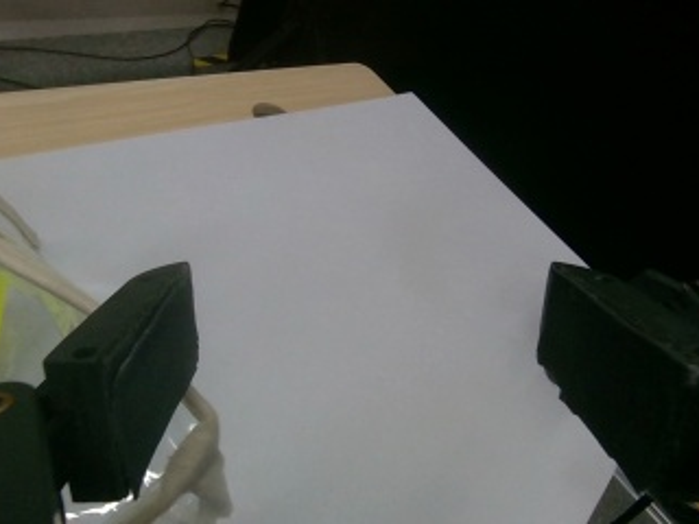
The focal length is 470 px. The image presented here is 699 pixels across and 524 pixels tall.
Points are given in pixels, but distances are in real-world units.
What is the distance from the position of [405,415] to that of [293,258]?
0.538 ft

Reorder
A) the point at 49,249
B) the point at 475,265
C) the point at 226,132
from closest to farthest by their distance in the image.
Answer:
the point at 49,249 < the point at 226,132 < the point at 475,265

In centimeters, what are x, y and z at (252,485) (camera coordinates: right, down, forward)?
(-6.2, 14.3, 29.8)

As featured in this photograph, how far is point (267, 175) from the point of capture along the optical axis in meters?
0.476

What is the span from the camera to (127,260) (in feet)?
1.154

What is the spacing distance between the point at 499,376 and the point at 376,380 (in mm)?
133

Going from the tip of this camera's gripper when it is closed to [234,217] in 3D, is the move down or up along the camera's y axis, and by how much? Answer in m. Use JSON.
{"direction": "up", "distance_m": 0.047}

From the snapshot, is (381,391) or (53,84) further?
(53,84)

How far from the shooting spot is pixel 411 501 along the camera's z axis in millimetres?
341

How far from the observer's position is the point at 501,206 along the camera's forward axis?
63.3 centimetres

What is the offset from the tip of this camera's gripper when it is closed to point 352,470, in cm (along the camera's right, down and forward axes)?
(-0.2, 14.1, 22.1)

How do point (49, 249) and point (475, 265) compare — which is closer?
point (49, 249)

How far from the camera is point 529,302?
53.9 cm

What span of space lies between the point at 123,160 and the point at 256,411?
0.821 ft

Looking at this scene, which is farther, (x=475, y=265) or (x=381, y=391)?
(x=475, y=265)

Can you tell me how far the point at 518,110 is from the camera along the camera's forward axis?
1.053 m

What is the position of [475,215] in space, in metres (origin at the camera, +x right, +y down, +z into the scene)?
(0.154, -0.058, 0.595)

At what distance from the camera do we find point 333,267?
44.2cm

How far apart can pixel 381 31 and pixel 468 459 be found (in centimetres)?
119.9

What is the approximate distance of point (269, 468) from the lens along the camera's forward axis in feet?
1.016

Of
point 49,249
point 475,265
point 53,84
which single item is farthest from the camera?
point 53,84

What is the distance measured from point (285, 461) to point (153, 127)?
14.06 inches

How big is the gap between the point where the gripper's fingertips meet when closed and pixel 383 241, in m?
0.382

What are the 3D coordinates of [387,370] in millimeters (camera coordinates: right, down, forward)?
(31, 90, 399)

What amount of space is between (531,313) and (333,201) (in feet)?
0.815

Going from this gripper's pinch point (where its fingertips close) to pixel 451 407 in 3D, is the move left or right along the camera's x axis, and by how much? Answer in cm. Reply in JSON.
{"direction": "right", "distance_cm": 8.2}

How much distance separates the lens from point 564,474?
16.38 inches
